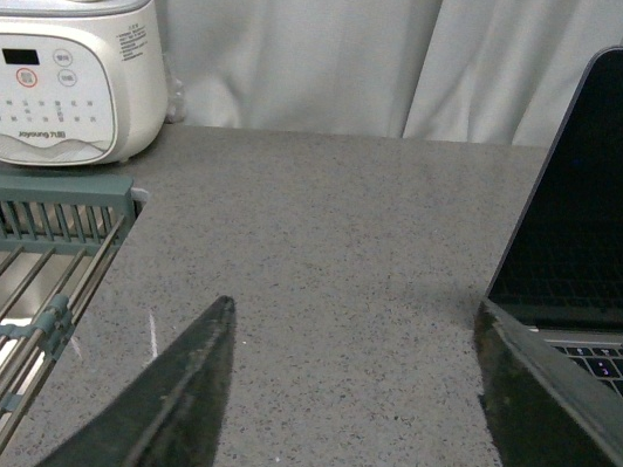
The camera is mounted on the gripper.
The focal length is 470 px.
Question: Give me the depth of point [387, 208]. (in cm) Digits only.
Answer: 49.9

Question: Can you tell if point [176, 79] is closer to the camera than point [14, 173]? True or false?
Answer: False.

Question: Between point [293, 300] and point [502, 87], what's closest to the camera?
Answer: point [293, 300]

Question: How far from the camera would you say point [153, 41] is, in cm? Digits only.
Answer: 51.7

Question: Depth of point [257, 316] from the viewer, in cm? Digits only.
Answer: 35.5

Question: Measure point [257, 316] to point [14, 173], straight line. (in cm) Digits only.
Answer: 35.4

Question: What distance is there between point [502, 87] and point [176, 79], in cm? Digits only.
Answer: 44.4

